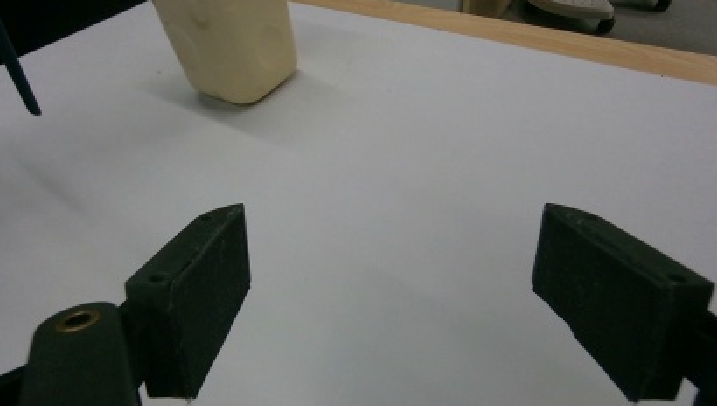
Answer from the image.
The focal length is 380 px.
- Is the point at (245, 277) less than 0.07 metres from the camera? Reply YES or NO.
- NO
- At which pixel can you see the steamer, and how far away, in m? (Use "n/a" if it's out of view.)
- n/a
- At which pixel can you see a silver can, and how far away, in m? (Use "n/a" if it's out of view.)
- n/a
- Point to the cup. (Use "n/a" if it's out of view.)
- (228, 44)
